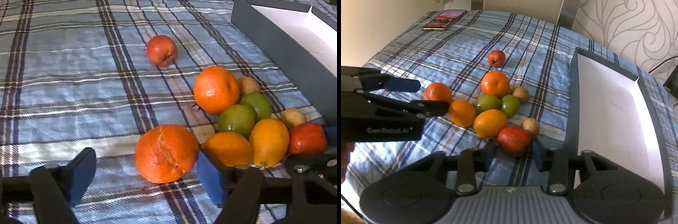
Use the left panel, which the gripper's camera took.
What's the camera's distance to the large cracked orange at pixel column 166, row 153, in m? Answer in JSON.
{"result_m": 0.148}

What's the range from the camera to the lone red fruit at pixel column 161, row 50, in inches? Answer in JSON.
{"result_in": 9.8}

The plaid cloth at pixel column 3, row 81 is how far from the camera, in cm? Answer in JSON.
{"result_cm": 22.3}

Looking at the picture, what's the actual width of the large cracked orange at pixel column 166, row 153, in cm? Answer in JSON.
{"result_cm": 4.0}

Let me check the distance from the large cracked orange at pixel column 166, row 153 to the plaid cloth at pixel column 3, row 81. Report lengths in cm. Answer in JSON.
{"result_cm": 16.7}

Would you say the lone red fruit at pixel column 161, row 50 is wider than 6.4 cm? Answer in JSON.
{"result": false}

